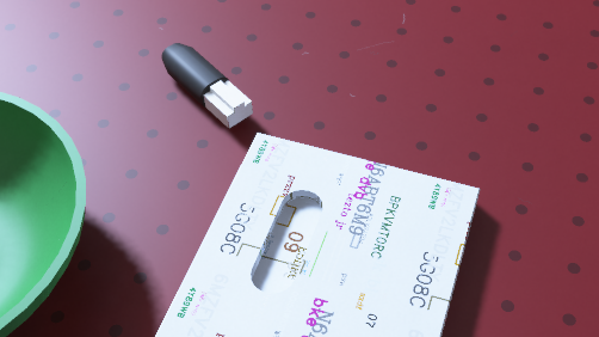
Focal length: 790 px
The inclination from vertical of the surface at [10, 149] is 41°.
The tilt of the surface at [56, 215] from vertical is 47°.
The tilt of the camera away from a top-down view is 38°.
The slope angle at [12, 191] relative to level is 25°.
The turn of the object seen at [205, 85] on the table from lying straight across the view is 50°.
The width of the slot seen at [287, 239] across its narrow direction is 14 mm.
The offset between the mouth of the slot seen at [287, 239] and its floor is 5 mm.
